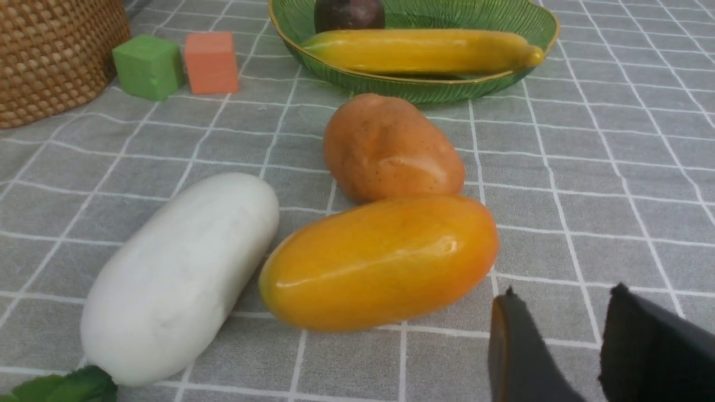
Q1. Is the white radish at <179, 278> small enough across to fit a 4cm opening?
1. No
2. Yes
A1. 1

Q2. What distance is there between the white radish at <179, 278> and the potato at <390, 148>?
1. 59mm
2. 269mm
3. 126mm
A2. 3

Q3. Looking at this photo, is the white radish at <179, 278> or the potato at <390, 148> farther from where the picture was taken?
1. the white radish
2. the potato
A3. 2

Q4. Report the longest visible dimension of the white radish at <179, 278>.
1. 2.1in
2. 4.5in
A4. 2

